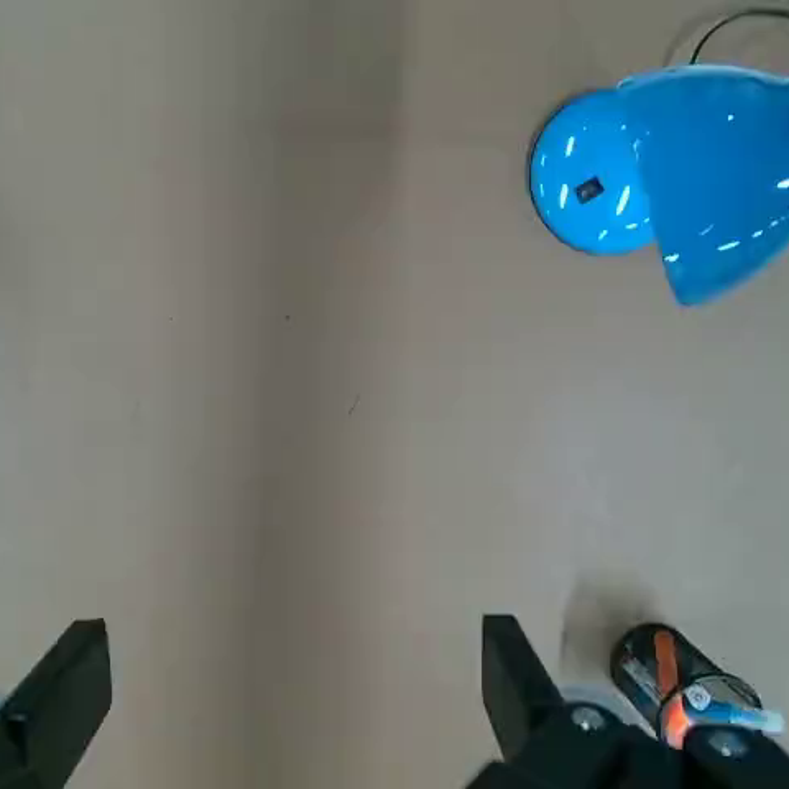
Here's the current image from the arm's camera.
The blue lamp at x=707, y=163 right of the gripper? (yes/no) yes
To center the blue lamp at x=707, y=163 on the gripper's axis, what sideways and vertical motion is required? The gripper should go 0.154 metres right and 0.135 metres up.
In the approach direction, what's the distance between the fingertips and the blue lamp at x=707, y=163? Something like 0.109 metres.
